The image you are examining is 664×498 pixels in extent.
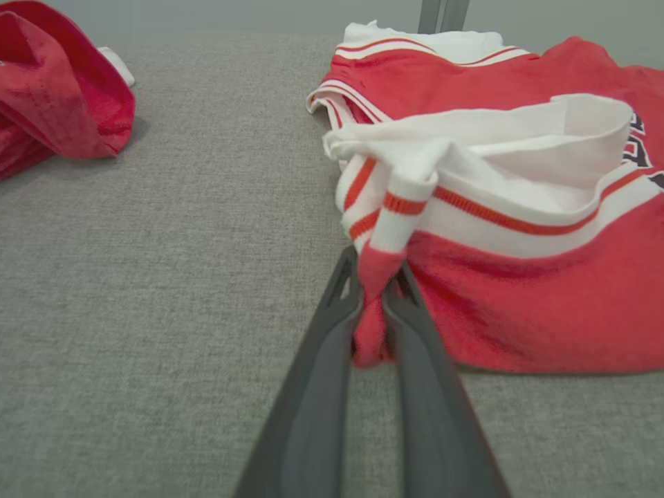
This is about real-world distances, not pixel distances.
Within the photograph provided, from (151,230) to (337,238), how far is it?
0.083 meters

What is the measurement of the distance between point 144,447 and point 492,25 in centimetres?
72.7

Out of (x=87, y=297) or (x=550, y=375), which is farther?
(x=87, y=297)

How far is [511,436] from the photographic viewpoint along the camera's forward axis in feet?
0.344

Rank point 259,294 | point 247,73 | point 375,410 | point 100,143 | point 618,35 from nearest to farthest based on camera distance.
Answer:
point 375,410, point 259,294, point 100,143, point 247,73, point 618,35

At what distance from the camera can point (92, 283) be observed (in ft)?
0.462

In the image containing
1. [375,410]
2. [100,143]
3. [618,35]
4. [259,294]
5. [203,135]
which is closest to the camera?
[375,410]

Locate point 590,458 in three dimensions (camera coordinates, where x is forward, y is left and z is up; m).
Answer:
(0.100, -0.083, -0.068)

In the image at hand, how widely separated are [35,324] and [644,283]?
23.5 cm

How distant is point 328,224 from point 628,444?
0.136m

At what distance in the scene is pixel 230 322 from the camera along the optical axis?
0.129 metres

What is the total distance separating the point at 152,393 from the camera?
0.117 metres

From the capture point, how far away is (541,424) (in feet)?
0.348

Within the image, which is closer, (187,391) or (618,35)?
(187,391)

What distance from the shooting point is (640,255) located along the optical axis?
4.93 inches

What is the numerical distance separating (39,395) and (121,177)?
4.07 inches

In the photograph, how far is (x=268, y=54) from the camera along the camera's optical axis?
0.264m

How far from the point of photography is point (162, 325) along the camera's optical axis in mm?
130

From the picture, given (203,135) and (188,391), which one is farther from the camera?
(203,135)

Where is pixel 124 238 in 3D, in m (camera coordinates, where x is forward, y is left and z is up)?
(0.153, 0.090, 0.005)

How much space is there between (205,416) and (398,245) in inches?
3.36

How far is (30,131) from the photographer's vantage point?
163mm

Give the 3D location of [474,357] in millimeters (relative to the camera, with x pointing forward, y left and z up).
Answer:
(111, -48, -37)
